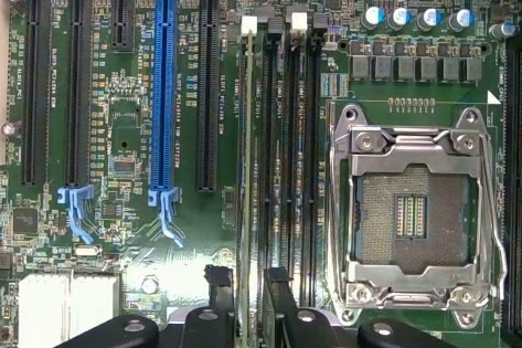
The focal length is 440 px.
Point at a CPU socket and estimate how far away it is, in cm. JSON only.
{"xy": [415, 241], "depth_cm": 20.0}
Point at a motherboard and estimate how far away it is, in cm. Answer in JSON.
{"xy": [206, 90], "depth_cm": 20.4}
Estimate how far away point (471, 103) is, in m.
0.203
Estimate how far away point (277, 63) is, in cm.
20.3
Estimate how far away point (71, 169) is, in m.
0.203
